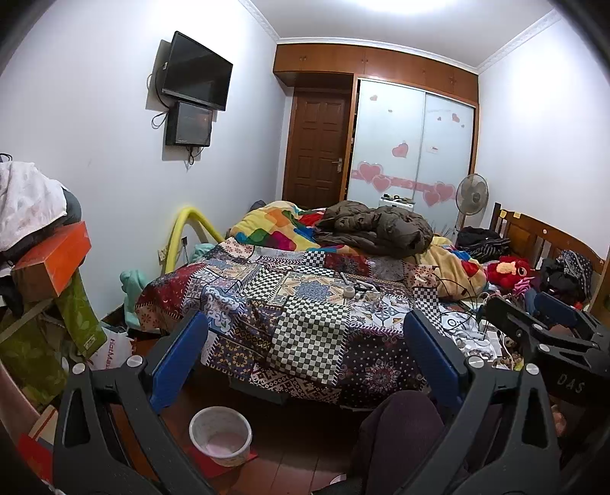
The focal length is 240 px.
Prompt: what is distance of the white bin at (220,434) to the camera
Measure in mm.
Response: 577 mm.

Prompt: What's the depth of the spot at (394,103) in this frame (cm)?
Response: 218.7 cm.

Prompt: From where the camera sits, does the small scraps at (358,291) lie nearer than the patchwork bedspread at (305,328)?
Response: No.

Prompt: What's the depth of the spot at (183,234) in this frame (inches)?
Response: 62.2 in.

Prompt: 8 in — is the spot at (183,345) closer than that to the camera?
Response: Yes.

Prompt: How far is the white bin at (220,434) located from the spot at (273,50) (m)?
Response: 3.444 m.

